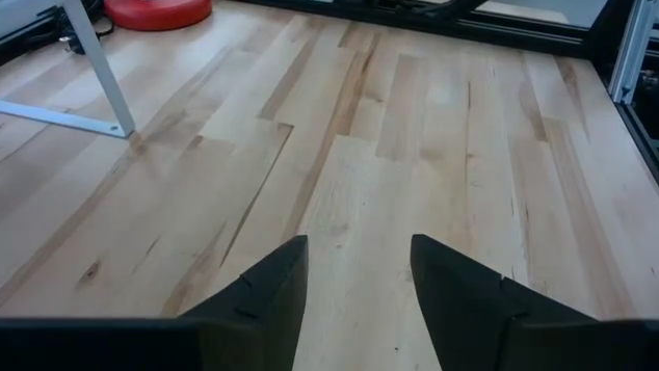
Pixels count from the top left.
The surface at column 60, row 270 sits 23.1 centimetres from the camera.
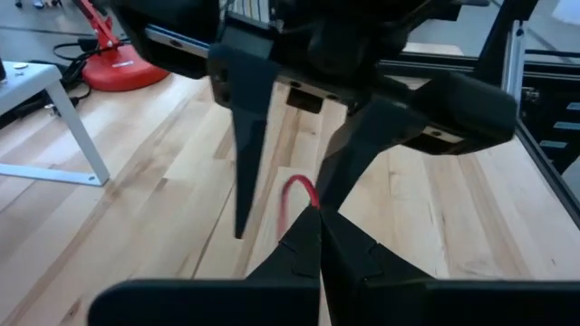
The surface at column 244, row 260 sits 26.6 centimetres from the camera.
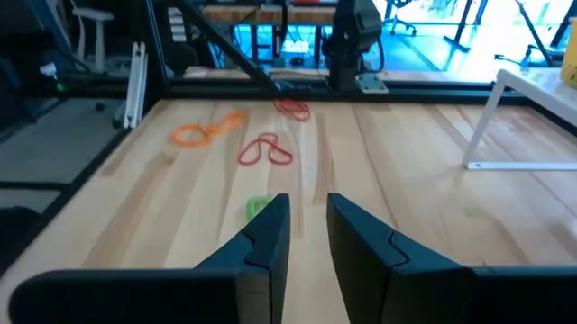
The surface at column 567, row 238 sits 30.5 centimetres from the camera.
